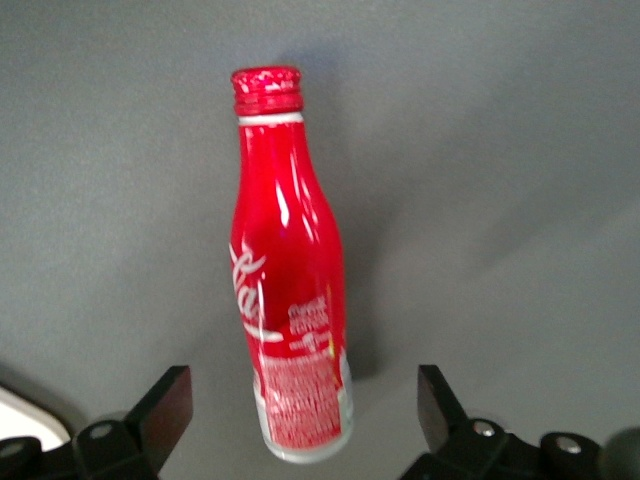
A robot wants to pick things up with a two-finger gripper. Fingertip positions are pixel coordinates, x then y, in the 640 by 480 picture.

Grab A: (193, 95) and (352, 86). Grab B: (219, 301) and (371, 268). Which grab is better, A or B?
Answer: B

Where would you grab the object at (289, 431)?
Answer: [[218, 279], [364, 266]]

